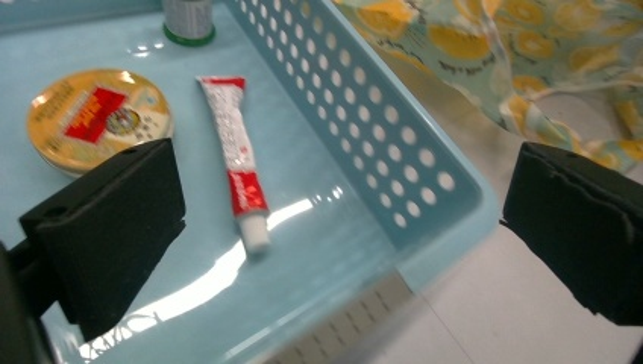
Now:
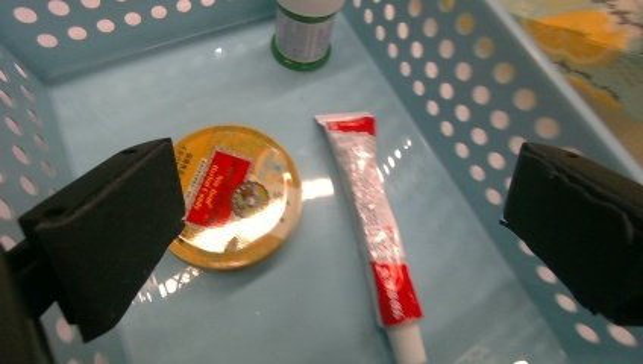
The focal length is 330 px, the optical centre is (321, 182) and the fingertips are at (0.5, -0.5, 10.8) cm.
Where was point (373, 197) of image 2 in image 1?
[233, 126]
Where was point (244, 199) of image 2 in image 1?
[118, 121]
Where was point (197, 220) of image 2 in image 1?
[74, 135]
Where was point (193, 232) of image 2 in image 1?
[69, 144]
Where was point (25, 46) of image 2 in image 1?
out of view
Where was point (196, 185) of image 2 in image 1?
[74, 110]
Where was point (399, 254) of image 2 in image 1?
[251, 165]
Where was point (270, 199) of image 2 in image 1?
[141, 122]
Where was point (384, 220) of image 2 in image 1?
[241, 142]
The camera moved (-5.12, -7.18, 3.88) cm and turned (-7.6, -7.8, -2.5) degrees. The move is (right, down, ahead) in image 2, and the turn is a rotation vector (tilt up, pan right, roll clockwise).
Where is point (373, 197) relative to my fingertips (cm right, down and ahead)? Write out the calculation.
Same point in image 1: (233, 126)
Lens distortion: small
Without the rotation = (233, 126) rotated by (7.6, 7.8, 2.5) degrees = (281, 79)
Shift in y = 79 - 197 = -118 px
Pixels from centre = 79 - 182 = -103 px
Depth = (focal length · move down - pixels from centre · move ahead) / shift = (330 · (-7.18) - (-103) · 3.88) / (-118) = (-2369.4 - (-399.64)) / (-118) = -1969.76 / (-118) = 16.7 cm
Right of the camera = (x - centre x) · depth / focal length = (373 - 321) · 16.7 / 330 = 2.6 cm
Down from the camera = (y - centre y) · depth / focal length = (197 - 182) · 16.7 / 330 = 0.8 cm
From the fingertips = (right, down, depth) - fingertips = (2.6, 0.8, 16.7) - (0.5, -0.5, 10.8) = (2.1, 1.3, 5.9) cm
Between the fingers? no
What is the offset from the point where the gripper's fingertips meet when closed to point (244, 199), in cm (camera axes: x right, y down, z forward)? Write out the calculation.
Same point in image 1: (118, 121)
Lens distortion: small
Without the rotation = (118, 121) rotated by (7.6, 7.8, 2.5) degrees = (173, 73)
Shift in y = 73 - 199 = -126 px
Pixels from centre = 73 - 182 = -109 px
Depth = (focal length · move down - pixels from centre · move ahead) / shift = (330 · (-7.18) - (-109) · 3.88) / (-126) = (-2369.4 - (-422.92)) / (-126) = -1946.48 / (-126) = 15.4 cm
Right of the camera = (x - centre x) · depth / focal length = (244 - 321) · 15.4 / 330 = -3.6 cm
Down from the camera = (y - centre y) · depth / focal length = (199 - 182) · 15.4 / 330 = 0.8 cm
From the fingertips = (right, down, depth) - fingertips = (-3.6, 0.8, 15.4) - (0.5, -0.5, 10.8) = (-4.1, 1.3, 4.6) cm
Between the fingers? no
